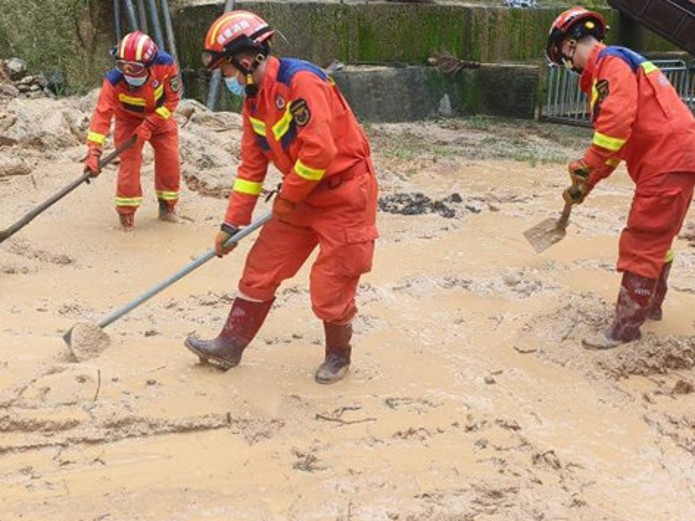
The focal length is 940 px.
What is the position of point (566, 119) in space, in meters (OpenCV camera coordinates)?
(2.53, -1.65, 11.23)

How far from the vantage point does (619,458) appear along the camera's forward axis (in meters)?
3.52

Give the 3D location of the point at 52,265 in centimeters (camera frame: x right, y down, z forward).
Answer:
(-176, 3, 549)

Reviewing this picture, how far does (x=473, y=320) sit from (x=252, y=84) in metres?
1.73

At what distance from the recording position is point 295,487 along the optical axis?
3100 millimetres

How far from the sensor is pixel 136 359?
3990mm

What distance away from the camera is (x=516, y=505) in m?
3.08

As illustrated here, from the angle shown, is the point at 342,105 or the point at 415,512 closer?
the point at 415,512

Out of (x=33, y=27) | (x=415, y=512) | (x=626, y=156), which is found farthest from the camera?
(x=33, y=27)

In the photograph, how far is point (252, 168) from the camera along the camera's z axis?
13.1ft

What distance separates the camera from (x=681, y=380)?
4.19 metres

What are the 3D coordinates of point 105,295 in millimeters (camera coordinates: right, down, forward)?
(-1299, 187, 4975)

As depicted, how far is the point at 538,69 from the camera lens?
11.2 m

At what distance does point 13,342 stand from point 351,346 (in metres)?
1.51

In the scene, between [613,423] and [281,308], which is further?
[281,308]

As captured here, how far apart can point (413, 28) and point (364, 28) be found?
701 mm

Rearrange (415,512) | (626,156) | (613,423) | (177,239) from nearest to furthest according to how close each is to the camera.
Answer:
(415,512) → (613,423) → (626,156) → (177,239)

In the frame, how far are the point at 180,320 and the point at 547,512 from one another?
215 cm

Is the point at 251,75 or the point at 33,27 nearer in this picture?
the point at 251,75

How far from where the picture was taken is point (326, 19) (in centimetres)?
1061

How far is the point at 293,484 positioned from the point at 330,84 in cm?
161

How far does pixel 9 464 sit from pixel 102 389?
1.96ft

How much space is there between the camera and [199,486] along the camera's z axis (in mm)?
3081
